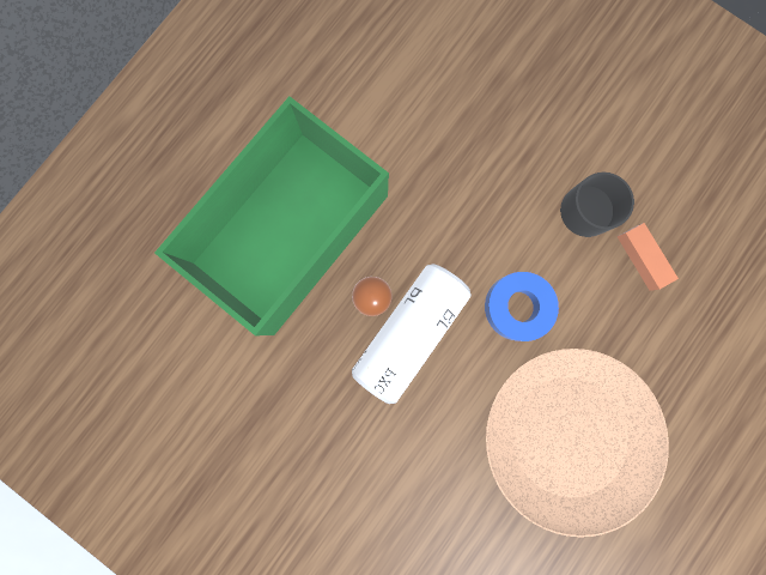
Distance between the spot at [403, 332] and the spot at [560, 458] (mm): 208
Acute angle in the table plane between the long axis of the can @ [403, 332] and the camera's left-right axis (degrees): 54
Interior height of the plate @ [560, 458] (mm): 17
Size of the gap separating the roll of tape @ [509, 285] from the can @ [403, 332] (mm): 22
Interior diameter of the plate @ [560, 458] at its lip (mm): 174
